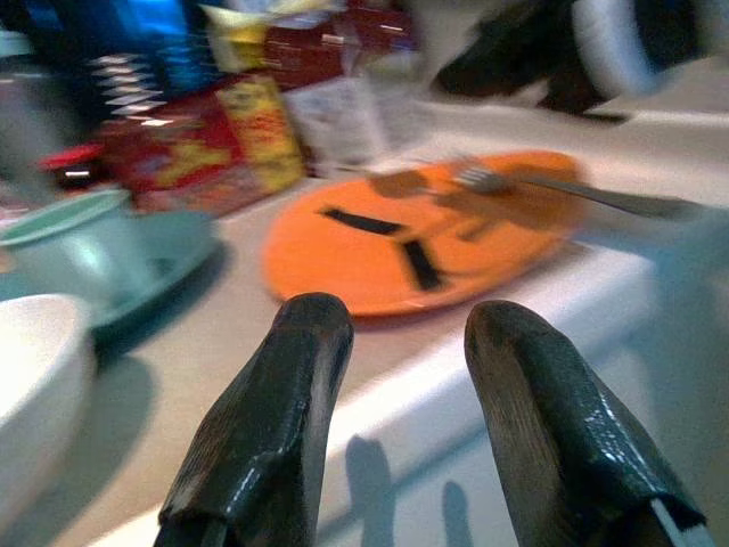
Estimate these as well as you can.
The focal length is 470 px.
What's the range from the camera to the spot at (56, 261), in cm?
Around 27.1 cm.
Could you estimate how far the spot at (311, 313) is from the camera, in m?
Somewhere near 0.088 m.
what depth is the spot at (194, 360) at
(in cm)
Roughly 26.3 cm from the viewpoint.
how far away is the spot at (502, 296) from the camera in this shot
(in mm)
The depth is 236 mm.
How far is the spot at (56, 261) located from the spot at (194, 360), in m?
Close to 0.102 m.
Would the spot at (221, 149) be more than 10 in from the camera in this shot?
Yes.
